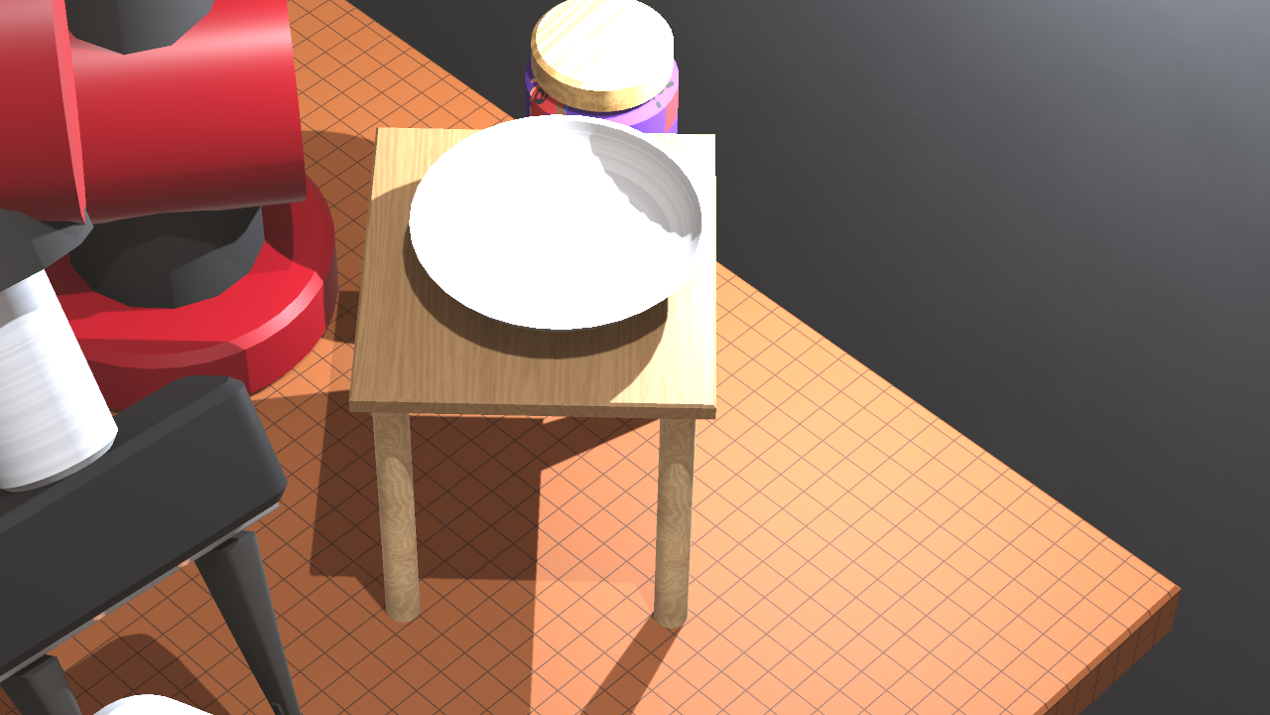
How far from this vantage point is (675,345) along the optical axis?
1.143m

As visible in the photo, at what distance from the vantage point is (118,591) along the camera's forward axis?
1.000 m

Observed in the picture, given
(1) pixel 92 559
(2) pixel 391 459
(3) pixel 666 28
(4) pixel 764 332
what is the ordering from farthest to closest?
1. (4) pixel 764 332
2. (3) pixel 666 28
3. (2) pixel 391 459
4. (1) pixel 92 559

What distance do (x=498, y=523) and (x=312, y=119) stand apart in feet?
0.813

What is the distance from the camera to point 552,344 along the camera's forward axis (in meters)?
1.142

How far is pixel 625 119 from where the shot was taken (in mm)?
1242

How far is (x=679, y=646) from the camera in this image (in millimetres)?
1225

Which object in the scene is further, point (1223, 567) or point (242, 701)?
point (1223, 567)

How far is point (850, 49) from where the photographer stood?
1456 millimetres

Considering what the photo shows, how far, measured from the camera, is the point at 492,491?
1276 mm

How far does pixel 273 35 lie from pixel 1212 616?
1.813 ft

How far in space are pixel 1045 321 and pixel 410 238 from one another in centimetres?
39.4

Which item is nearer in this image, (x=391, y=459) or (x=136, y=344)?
(x=391, y=459)

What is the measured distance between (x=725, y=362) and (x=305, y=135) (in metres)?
0.228

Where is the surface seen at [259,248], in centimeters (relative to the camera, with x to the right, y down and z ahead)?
(-15.5, -4.5, 131.3)

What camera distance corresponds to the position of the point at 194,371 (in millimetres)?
1281

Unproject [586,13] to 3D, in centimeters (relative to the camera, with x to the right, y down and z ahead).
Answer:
(-1.9, -13.6, 125.7)
